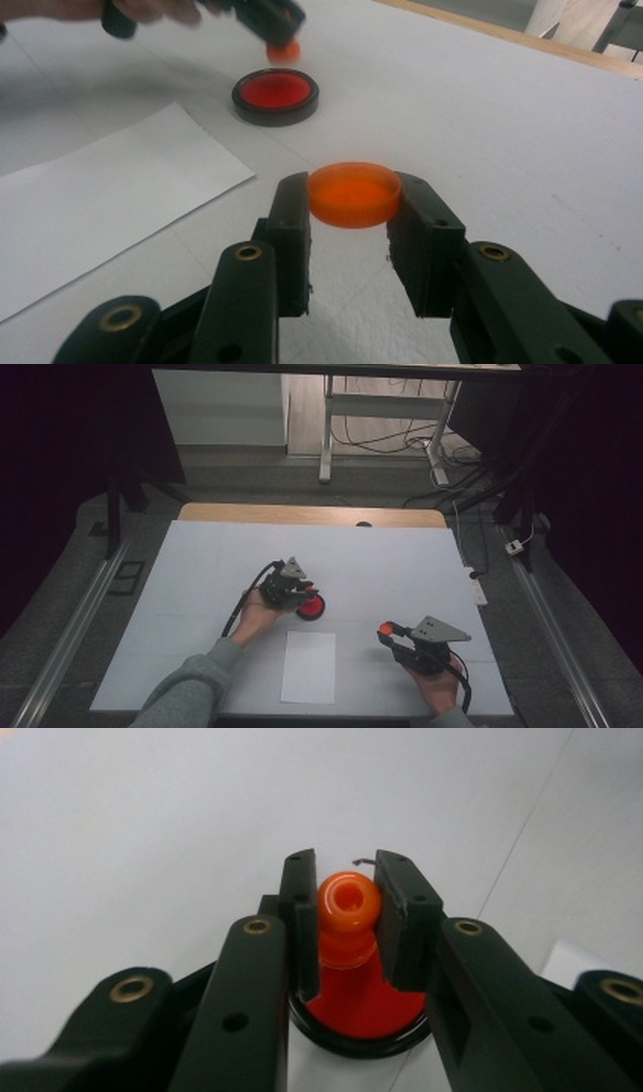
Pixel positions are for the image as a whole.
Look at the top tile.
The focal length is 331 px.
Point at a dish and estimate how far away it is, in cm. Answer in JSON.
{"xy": [275, 95], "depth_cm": 25.6}
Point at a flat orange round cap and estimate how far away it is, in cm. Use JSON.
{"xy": [354, 194], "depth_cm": 10.4}
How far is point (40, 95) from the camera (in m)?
0.275
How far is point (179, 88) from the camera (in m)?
0.285
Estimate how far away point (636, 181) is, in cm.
20.9
